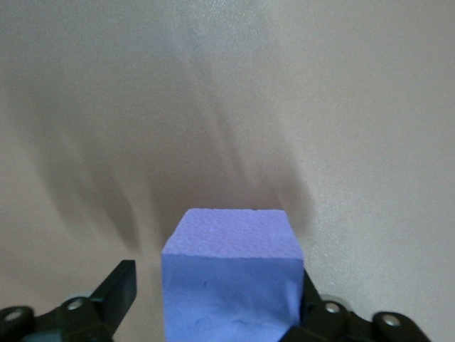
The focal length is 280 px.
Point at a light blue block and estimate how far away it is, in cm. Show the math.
Location: (232, 261)
Opposite edges: (163, 275), (303, 275)
Size in the image = 303 - 163 = 140 px
Physical size ≈ 5.5 cm
Distance from the camera = focal length * physical size / size in the image = 280 * 5.5 / 140 = 11.0 cm
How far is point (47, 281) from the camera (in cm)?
18.3
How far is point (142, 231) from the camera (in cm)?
17.3
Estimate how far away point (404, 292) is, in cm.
17.1
